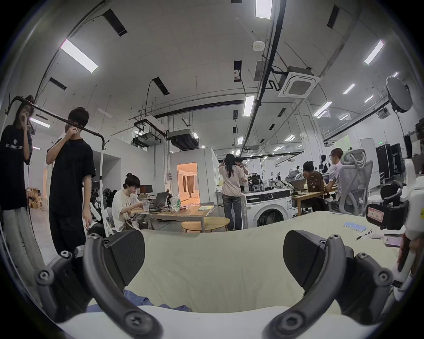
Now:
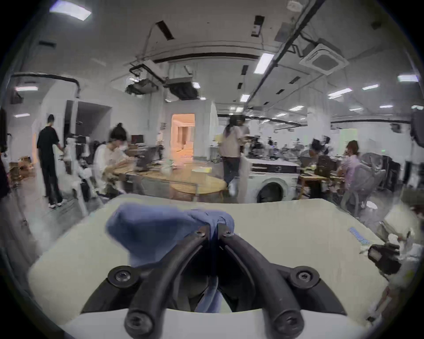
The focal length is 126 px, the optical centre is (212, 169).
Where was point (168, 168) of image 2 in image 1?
[177, 208]
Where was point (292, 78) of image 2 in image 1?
[279, 110]
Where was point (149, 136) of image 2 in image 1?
[157, 186]
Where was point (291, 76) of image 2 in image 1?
[277, 109]
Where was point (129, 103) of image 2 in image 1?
[136, 155]
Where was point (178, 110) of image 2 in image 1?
[181, 160]
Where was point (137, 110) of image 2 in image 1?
[143, 162]
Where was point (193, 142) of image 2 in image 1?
[198, 190]
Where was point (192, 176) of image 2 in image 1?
[198, 212]
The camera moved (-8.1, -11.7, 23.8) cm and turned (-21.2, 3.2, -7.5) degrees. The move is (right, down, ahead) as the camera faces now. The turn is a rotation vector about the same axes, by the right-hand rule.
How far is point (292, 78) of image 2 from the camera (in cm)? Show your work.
In image 1: (279, 110)
Lens distortion: too large to triangulate
Estimated depth ≈ 493.7 cm
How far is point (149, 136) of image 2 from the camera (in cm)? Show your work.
In image 1: (157, 186)
Lens distortion: too large to triangulate
Estimated depth ≈ 526.3 cm
